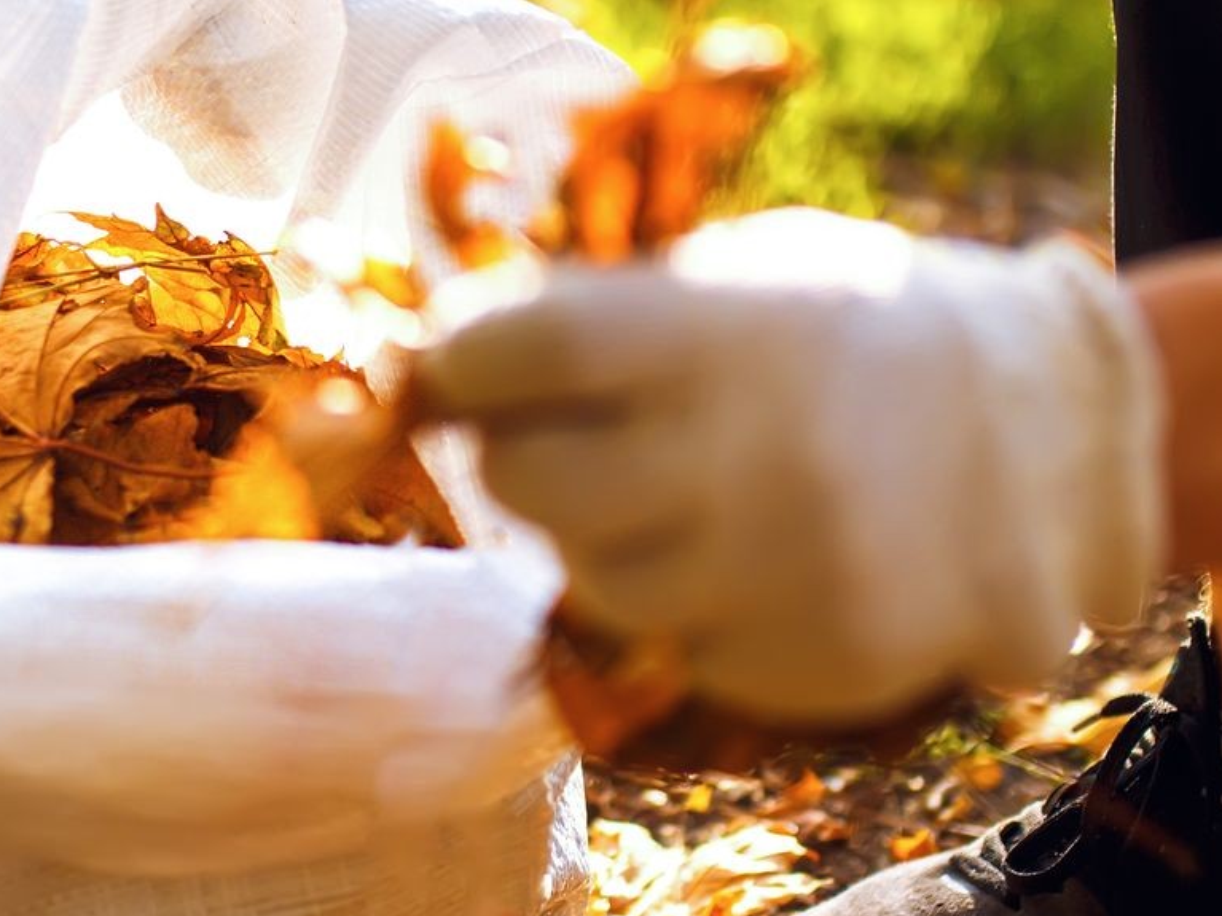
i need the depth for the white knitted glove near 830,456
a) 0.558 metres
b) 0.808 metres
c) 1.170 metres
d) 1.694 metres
b
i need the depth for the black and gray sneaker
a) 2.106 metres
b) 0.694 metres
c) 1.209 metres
c
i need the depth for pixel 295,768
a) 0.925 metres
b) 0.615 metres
a
